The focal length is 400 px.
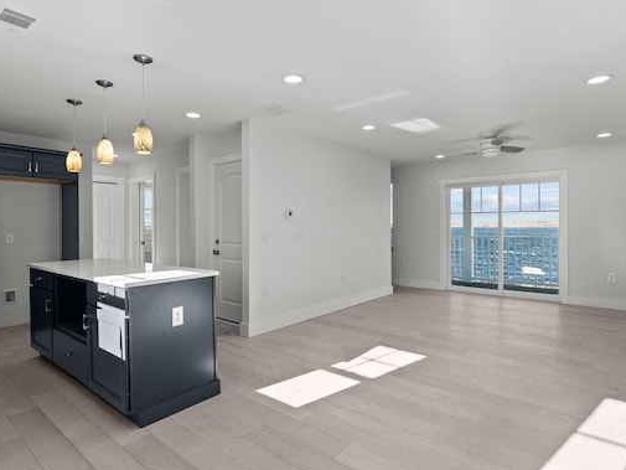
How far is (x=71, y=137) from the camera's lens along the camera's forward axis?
527 centimetres

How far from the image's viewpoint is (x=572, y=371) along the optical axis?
356 cm

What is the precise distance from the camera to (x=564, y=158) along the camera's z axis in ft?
21.4

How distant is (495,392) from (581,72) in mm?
2658

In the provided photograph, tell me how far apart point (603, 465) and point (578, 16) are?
2561 mm

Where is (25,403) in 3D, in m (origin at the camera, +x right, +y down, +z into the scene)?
(-2.11, 1.23, 2.86)

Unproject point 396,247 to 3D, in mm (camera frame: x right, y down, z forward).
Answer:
(1747, 260, 8495)

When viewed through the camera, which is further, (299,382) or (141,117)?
(141,117)

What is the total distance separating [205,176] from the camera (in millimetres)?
5435

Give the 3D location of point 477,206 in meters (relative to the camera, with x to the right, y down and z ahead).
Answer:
(3.07, -0.53, 7.54)

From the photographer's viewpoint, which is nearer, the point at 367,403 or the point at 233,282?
the point at 367,403

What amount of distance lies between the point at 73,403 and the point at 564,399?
360 centimetres

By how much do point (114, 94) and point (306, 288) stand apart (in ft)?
10.8

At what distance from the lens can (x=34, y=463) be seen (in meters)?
2.17

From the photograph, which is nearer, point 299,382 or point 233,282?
point 299,382

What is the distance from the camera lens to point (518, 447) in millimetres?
2370

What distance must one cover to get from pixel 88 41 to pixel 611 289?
7.29m

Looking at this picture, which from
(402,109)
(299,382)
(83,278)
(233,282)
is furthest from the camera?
(233,282)

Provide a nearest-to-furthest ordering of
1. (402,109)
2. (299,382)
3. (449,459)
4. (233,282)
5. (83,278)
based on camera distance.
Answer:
(449,459) < (83,278) < (299,382) < (402,109) < (233,282)

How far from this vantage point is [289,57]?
9.65 feet

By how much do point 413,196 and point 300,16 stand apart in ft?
20.3

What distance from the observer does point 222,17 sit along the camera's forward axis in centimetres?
236

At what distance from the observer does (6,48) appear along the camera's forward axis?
8.83 feet
